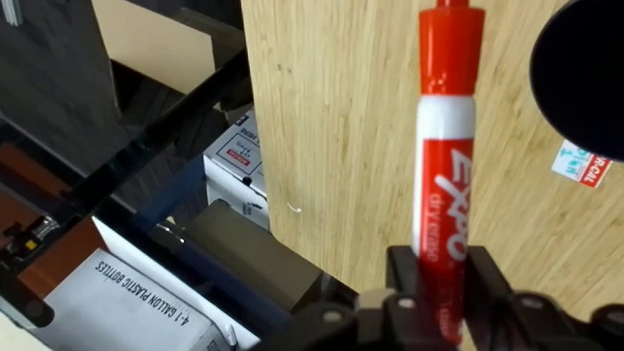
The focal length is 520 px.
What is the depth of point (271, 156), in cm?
68.9
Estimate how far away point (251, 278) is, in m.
1.02
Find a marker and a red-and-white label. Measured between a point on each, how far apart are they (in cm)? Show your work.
Marker: pixel (449, 21), depth ≈ 13.3 cm
Red-and-white label: pixel (447, 154), depth ≈ 14.4 cm
Gap across the image ≈ 3.2 cm
Depth gap = 14.4 − 13.3 = 1.1 cm
Total distance = √(gap across the image² + depth gap²) = √(3.2² + 1.1²) = 3.4 cm
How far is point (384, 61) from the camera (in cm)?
45.9
